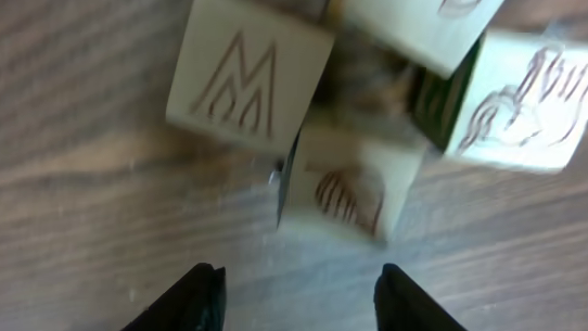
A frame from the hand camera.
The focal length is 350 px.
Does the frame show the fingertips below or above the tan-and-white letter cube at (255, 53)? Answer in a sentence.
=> In the frame, the fingertips are below the tan-and-white letter cube at (255, 53).
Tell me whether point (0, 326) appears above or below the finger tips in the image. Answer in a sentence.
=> In the image, point (0, 326) is below the finger tips.
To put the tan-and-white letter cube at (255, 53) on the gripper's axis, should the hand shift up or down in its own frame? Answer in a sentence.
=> In the end effector's frame, the vertical direction toward the tan-and-white letter cube at (255, 53) is up.
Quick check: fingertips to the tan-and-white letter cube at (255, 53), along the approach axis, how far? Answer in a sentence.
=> The axial distance from the jaws to the tan-and-white letter cube at (255, 53) is 0.007 m.
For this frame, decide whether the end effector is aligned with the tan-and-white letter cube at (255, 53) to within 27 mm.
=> no
